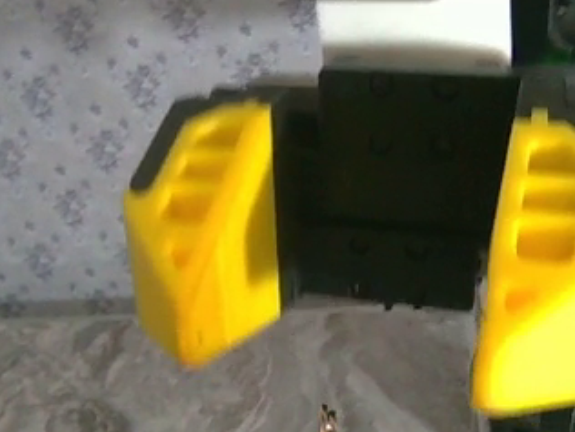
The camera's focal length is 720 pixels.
Input: Tell which is farther away: the spot at (339, 97) or the spot at (102, 172). Reply in plain English.
Output: Comparing how far the spot at (339, 97) and the spot at (102, 172) are from the camera, the farther is the spot at (102, 172).
Input: How far off is the spot at (512, 117) from whoever took this picture? Report lengths in cm. Reply in plain English.
Output: The distance from the camera to the spot at (512, 117) is 17.2 centimetres.
Input: How far from the camera would you say the spot at (270, 394) is? Report lengths in cm. Reply in plain English.
Output: The spot at (270, 394) is at a depth of 62.4 centimetres.
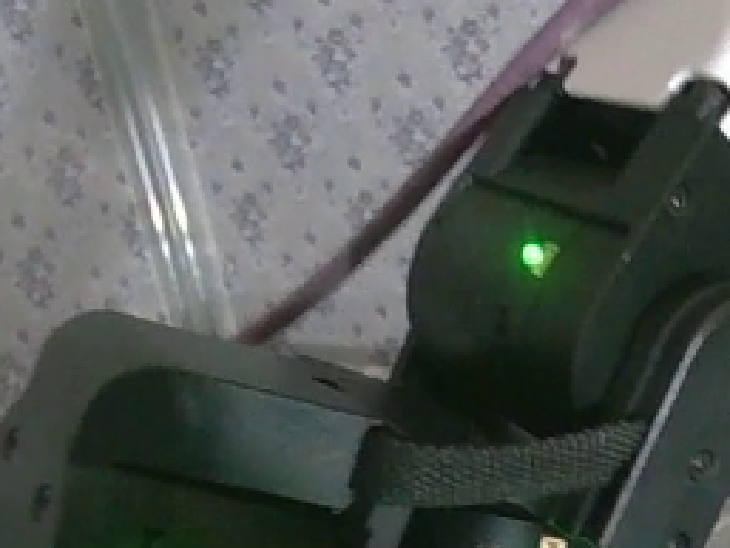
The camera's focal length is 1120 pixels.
Input: Tell which is farther away: the spot at (257, 472) or the spot at (438, 228). Reply in plain English.
Output: Comparing how far the spot at (257, 472) and the spot at (438, 228) are from the camera, the farther is the spot at (438, 228).
Input: How far off is the spot at (583, 540) from whoever took this picture? Report lengths in cm. Reply in plain English.
Output: The distance from the camera to the spot at (583, 540) is 19.7 centimetres.
Input: How far from the camera would you say the spot at (583, 183) is? Report lengths in cm. Reply in plain English.
Output: The spot at (583, 183) is at a depth of 21.7 centimetres.
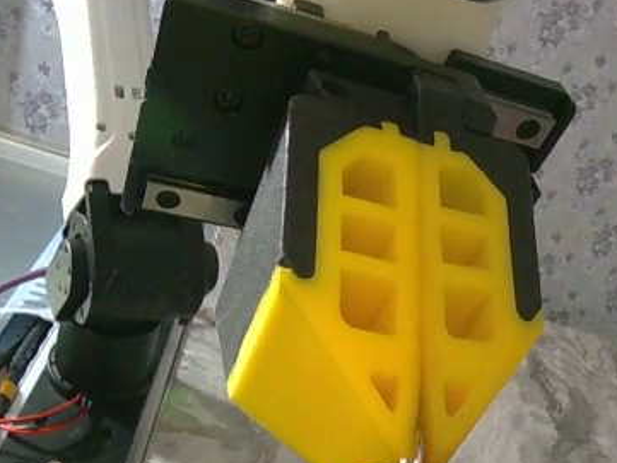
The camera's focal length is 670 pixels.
Input: Tell which is farther away: the spot at (607, 438) or the spot at (503, 294). Reply in plain English.
Output: Comparing how far the spot at (607, 438) and the spot at (503, 294) are from the camera, the farther is the spot at (607, 438).
Input: How far off is the spot at (602, 424) from whoever took this picture? Report lengths in cm. Reply in plain English.
Output: The distance from the camera to the spot at (602, 424) is 60.3 centimetres.
Input: How far from the camera would you say the spot at (503, 144) is? Report lengths in cm. Reply in plain English.
Output: The spot at (503, 144) is at a depth of 13.4 centimetres.
